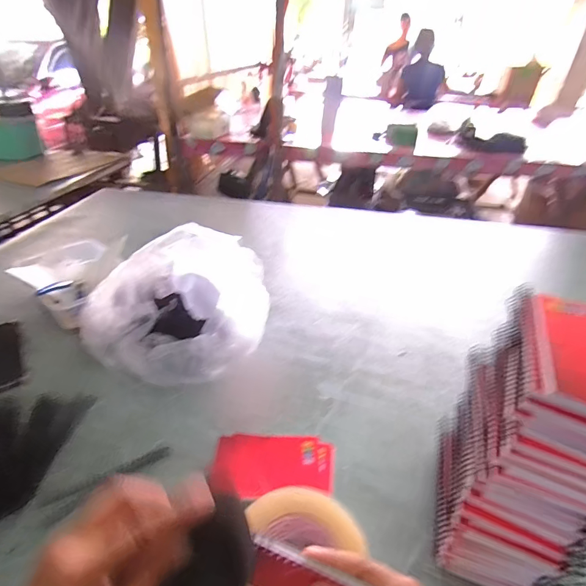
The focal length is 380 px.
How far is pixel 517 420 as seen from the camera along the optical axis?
28.5cm

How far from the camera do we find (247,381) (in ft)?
1.913

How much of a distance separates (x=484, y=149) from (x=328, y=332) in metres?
1.888

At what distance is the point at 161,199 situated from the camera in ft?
3.744

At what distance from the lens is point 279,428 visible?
0.528m

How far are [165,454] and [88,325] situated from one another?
235mm

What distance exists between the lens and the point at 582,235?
45.62 inches

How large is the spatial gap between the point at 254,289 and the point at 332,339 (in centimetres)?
16.7

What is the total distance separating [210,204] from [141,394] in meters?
0.829

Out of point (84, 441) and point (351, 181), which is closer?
point (84, 441)

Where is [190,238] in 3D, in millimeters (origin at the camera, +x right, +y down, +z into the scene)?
(-160, -85, 590)

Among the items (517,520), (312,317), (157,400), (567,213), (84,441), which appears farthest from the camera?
(567,213)

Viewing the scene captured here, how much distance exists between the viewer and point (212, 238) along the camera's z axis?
1.988 feet

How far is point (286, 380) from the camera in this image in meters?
0.592

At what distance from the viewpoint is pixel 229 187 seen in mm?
1848

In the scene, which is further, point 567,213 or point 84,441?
point 567,213

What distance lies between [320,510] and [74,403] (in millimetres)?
389

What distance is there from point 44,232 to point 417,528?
114.3 centimetres

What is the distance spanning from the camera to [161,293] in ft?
2.091

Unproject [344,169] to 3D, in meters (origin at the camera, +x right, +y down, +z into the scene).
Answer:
(0.336, -0.805, 2.454)

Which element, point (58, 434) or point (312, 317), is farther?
point (312, 317)

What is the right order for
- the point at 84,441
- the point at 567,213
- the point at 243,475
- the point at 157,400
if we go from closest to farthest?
the point at 243,475, the point at 84,441, the point at 157,400, the point at 567,213

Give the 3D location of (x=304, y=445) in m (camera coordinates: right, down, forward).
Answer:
(0.015, 0.196, 0.486)
